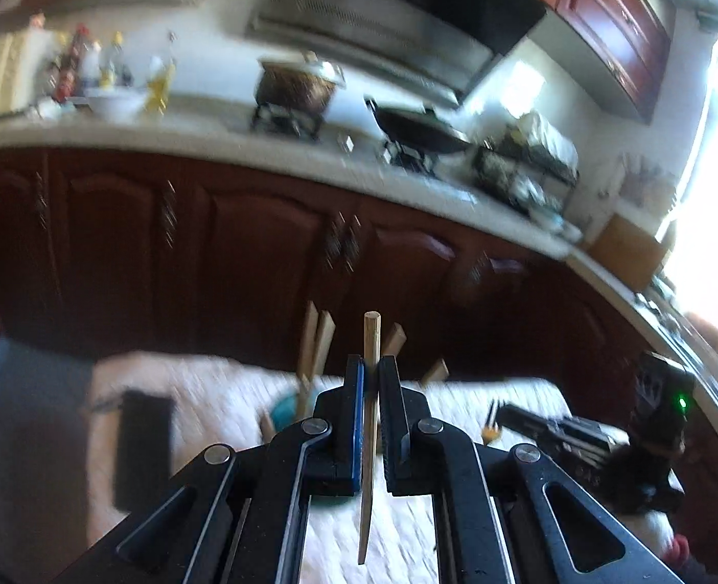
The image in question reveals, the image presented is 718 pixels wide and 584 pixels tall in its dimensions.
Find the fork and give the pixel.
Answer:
[492, 420]

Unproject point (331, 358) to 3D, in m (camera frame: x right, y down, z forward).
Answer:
(-0.088, 0.210, 0.982)

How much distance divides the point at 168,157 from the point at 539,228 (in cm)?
121.6

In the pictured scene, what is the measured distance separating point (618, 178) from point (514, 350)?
1099 mm

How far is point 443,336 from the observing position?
1049 millimetres

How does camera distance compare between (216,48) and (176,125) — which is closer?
(176,125)

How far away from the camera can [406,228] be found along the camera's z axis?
0.773 metres

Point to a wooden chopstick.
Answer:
[368,469]

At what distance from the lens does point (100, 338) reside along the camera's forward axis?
731 millimetres

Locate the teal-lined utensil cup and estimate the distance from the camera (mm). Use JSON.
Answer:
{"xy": [285, 411], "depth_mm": 292}

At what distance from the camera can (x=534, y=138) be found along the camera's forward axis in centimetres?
101.9

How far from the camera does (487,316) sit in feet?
3.435

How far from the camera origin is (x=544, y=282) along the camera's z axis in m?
1.018

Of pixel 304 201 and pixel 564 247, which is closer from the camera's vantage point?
pixel 304 201

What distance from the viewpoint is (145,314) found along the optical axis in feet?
2.392

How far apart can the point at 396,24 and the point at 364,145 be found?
0.485 metres

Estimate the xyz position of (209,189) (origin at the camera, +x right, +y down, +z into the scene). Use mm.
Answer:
(-322, -219, 597)

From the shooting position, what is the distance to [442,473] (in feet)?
0.209

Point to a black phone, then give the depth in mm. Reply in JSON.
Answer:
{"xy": [143, 447], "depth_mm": 278}

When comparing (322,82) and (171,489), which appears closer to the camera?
(171,489)

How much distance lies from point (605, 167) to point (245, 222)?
1757mm
